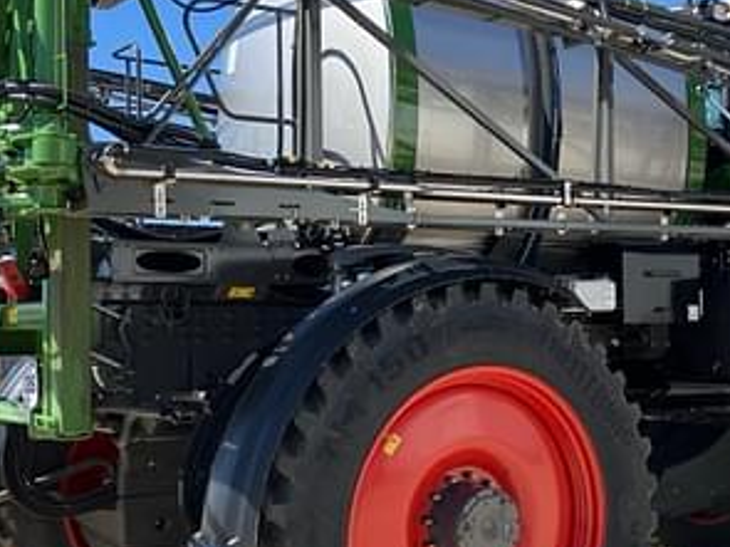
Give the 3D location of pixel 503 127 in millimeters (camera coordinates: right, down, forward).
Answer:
(566, -596, 5468)

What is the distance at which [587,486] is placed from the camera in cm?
483

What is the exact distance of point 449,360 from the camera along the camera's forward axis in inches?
175

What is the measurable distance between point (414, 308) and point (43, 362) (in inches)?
50.8

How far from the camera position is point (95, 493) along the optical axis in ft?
19.1

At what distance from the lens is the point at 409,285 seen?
444 cm

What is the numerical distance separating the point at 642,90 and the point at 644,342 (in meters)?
1.16

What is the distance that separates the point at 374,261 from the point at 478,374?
555 millimetres

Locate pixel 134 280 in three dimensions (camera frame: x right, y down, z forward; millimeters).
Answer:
(-832, 29, 4993)

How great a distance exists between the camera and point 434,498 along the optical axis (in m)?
4.58

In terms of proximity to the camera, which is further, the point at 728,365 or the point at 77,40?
the point at 728,365

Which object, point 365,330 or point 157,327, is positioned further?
point 157,327

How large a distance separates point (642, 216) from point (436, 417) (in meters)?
1.69

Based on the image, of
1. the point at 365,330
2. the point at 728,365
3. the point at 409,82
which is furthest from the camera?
the point at 728,365

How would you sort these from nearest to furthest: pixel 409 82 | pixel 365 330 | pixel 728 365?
pixel 365 330, pixel 409 82, pixel 728 365

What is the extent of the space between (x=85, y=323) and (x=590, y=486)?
1.86 m

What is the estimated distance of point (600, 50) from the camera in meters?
5.50

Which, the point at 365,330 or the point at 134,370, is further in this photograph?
the point at 134,370

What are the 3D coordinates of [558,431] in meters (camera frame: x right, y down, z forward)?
(0.70, 0.58, 4.84)

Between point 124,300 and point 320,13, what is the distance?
4.36 ft

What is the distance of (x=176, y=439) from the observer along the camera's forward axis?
5.54 m

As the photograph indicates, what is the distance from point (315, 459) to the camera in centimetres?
414

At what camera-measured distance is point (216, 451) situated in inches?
168
